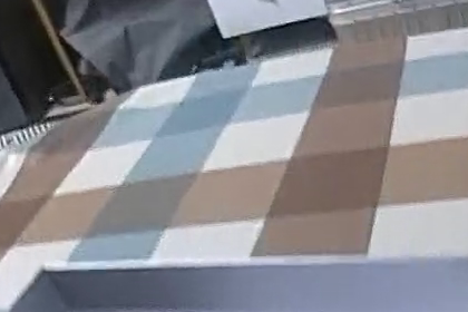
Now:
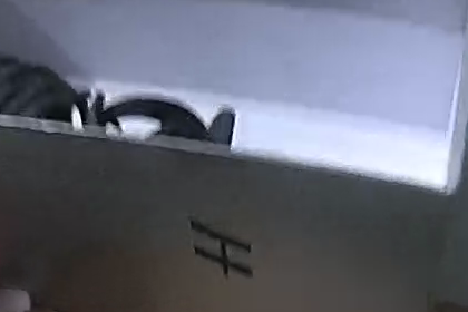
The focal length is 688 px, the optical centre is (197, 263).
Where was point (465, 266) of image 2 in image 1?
out of view
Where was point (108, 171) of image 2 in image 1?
out of view
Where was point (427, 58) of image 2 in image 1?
out of view
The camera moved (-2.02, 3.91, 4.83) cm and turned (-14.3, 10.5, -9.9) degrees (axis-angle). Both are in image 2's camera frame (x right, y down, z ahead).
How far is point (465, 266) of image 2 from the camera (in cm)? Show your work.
In image 1: out of view, so can't triangulate
Depth by eye ≈ 17.4 cm
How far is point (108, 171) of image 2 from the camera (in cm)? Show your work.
In image 1: out of view, so can't triangulate
Depth by eye ≈ 12.8 cm
